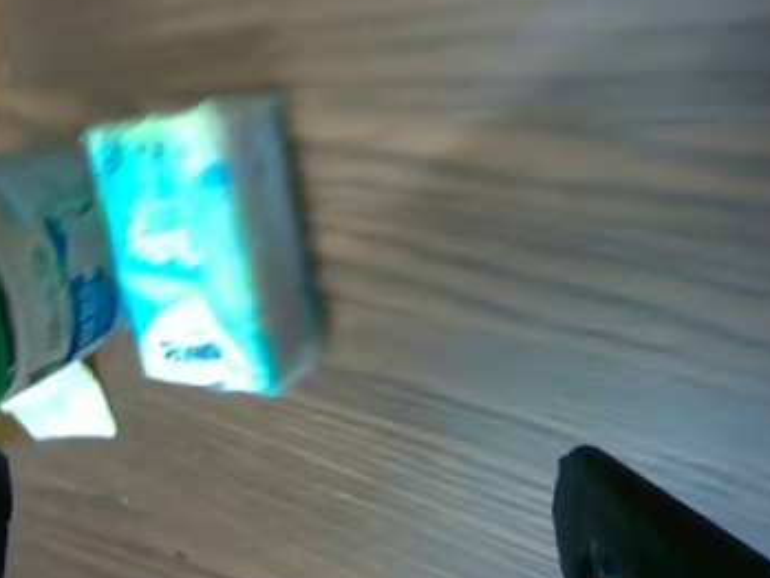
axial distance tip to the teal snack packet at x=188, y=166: 3.5 inches
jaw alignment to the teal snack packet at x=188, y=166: left 1.0 inches and up 0.4 inches
